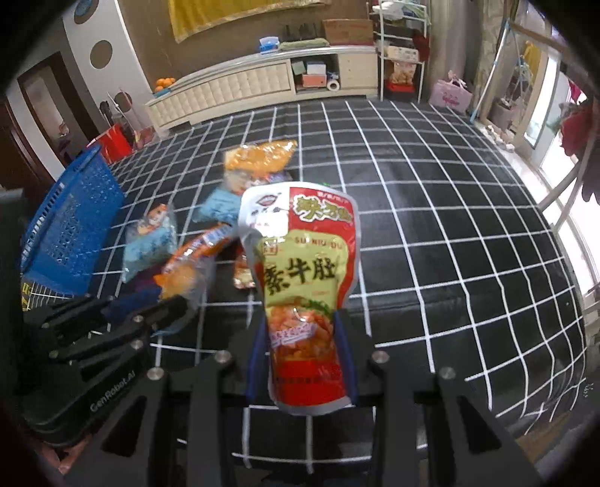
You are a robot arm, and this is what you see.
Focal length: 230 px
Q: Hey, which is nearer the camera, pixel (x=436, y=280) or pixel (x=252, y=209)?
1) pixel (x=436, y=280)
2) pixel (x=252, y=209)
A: 2
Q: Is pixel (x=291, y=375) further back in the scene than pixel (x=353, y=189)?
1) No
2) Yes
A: 1
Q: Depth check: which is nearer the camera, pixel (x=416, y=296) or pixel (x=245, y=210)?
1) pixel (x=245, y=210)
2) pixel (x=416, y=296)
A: 1
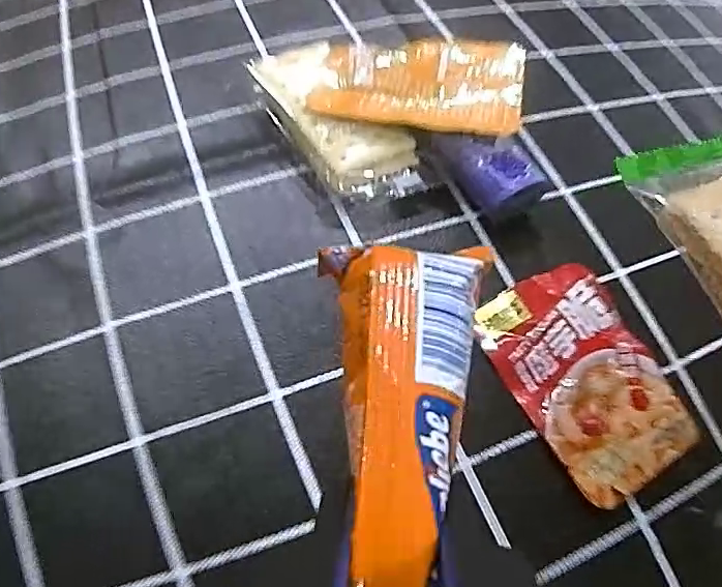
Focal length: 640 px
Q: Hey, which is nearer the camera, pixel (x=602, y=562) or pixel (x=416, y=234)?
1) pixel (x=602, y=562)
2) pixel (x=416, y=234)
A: 1
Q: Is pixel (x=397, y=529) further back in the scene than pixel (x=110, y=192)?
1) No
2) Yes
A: 1
